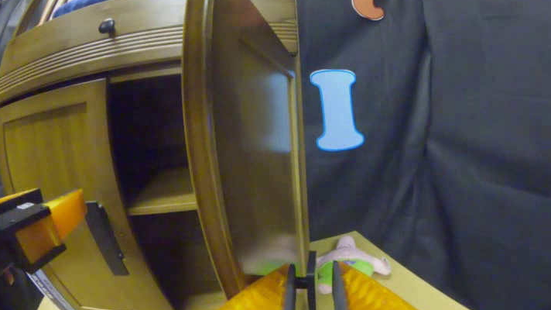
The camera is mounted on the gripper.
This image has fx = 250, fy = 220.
Could you estimate how far point (161, 54) is from the camera, in centimetres? Roughly is fine.
29 cm
Could you estimate how far point (484, 152) is from the camera, in centimetres? Roughly is fine.
62 cm
Could you estimate how far point (481, 176) is from the camera, in centimetres? Roughly is fine.
63 cm
Could you estimate how far point (200, 301) is from the camera, in centimetres? Roughly is fine.
44 cm
Could you estimate how far point (367, 10) is from the camera, in centimetres? Roughly is fine.
79 cm
Could you estimate how far point (192, 269) is from the camera, in centimetres? Roughly is fine.
57 cm
